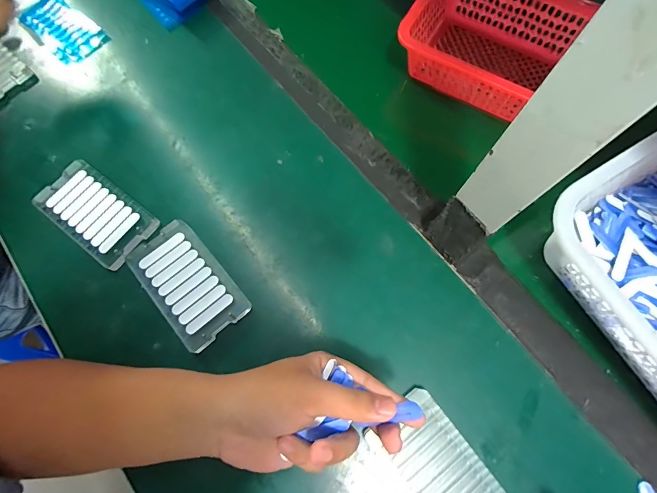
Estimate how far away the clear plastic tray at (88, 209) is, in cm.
37.6
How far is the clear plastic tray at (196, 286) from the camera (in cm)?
35.3
